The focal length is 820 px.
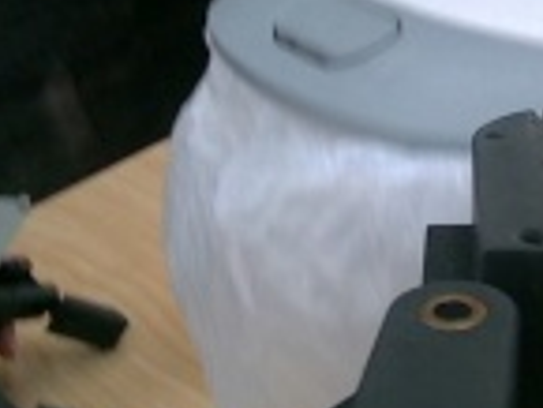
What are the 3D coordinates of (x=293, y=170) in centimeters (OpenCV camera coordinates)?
(0.5, -0.7, 16.7)

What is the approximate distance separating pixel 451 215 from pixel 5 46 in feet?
4.40

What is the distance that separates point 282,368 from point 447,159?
0.181 ft

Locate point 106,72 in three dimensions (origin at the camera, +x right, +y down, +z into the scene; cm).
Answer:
(-27.3, -22.9, 149.4)

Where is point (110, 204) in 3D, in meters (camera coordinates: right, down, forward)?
(-0.117, -0.002, 0.671)

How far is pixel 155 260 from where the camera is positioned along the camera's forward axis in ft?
1.94

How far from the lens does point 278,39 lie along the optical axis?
0.689 feet

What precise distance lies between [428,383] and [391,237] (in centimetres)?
8.8

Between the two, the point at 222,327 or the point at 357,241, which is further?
the point at 222,327

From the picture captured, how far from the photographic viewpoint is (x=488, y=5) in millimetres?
184

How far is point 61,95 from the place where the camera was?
1466mm

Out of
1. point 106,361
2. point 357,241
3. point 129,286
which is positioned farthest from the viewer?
point 129,286

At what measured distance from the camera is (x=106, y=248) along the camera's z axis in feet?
2.02

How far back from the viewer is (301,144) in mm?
175

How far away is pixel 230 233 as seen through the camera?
0.562ft

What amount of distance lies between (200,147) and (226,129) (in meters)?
0.01

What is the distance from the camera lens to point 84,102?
4.896ft

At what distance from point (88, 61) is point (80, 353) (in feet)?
3.32

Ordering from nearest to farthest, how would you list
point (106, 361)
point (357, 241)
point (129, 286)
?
point (357, 241)
point (106, 361)
point (129, 286)

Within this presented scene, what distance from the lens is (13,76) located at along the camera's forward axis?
1410mm

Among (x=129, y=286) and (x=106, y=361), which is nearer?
(x=106, y=361)

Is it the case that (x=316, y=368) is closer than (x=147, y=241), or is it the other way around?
(x=316, y=368)

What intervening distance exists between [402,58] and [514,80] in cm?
3.0
